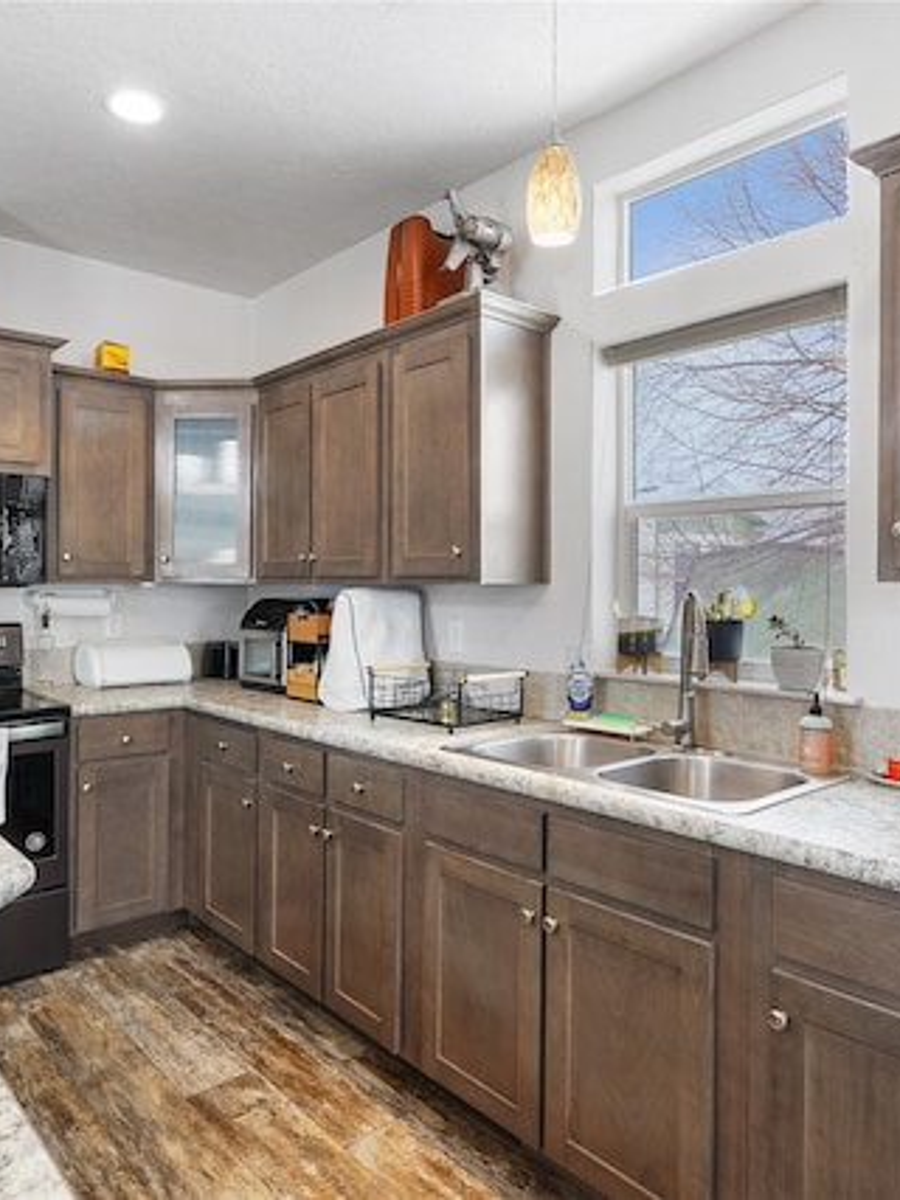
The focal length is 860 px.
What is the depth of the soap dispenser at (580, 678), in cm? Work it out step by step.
Edges: (580, 649), (580, 714)
Actual size ≈ 19.9 cm
Apparent size = 714 - 649 = 65 px
Depth = focal length × actual size / apparent size = 860 × 19.9 / 65 = 263.3 cm
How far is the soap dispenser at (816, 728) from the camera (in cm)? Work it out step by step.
Edges: (816, 690), (816, 776)
Actual size ≈ 20.4 cm
Apparent size = 776 - 690 = 86 px
Depth = focal length × actual size / apparent size = 860 × 20.4 / 86 = 204.0 cm
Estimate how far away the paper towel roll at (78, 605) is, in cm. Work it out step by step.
Edges: (34, 605), (114, 605)
Actual size ≈ 35.3 cm
Apparent size = 114 - 34 = 80 px
Depth = focal length × actual size / apparent size = 860 × 35.3 / 80 = 379.5 cm
